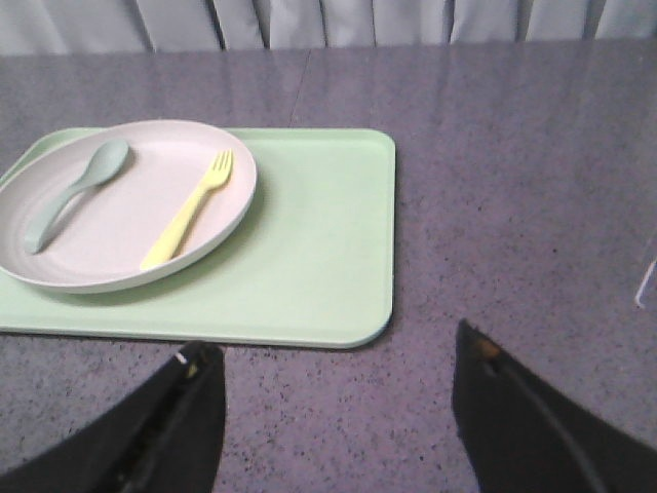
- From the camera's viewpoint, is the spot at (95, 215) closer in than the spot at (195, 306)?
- no
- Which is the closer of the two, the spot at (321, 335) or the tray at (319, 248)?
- the spot at (321, 335)
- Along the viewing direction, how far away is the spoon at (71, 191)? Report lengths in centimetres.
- 46.3 cm
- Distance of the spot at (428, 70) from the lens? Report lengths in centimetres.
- 62.9 cm
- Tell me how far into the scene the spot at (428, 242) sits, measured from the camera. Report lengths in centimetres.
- 40.4 cm
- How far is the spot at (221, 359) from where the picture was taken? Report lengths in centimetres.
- 11.5 cm
